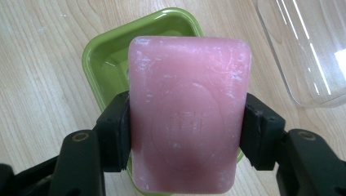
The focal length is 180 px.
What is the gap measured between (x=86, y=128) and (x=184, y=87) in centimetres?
12.3

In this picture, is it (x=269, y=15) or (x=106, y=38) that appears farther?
(x=269, y=15)

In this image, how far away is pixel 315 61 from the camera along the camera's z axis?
0.566 ft

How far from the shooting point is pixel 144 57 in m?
0.07

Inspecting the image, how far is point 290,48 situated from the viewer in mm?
172

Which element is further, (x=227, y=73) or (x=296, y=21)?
(x=296, y=21)

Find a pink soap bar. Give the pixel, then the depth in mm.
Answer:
[188,110], 74 mm

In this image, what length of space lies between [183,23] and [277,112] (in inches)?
4.86

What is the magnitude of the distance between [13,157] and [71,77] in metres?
0.09

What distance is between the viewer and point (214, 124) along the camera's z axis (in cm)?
7.6

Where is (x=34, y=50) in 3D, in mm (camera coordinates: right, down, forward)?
(-124, -43, 159)

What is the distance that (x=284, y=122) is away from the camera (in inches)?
2.76

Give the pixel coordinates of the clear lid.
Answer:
(310, 45)

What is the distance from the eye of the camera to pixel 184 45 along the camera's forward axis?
0.223 ft

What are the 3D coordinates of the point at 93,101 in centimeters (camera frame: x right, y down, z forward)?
(-7.1, 0.3, 15.8)

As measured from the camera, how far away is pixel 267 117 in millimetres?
71

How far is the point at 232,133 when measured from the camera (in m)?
0.08

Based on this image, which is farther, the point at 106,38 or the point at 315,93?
the point at 315,93

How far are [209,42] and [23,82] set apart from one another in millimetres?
172
